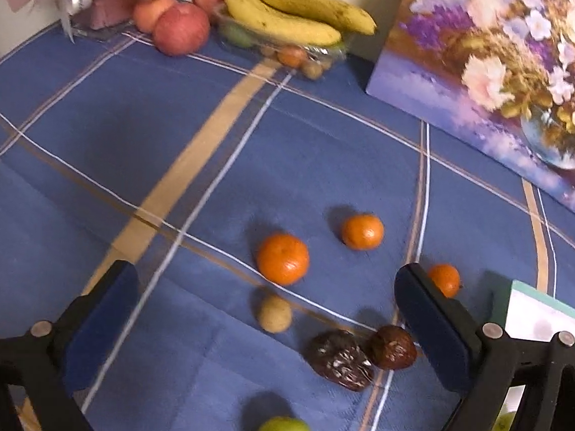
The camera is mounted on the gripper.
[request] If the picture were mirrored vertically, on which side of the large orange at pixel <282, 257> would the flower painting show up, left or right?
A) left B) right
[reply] B
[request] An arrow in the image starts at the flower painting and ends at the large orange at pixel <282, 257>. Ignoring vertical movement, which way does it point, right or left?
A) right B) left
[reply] B
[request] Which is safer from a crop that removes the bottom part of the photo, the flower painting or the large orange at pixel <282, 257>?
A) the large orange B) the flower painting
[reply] B
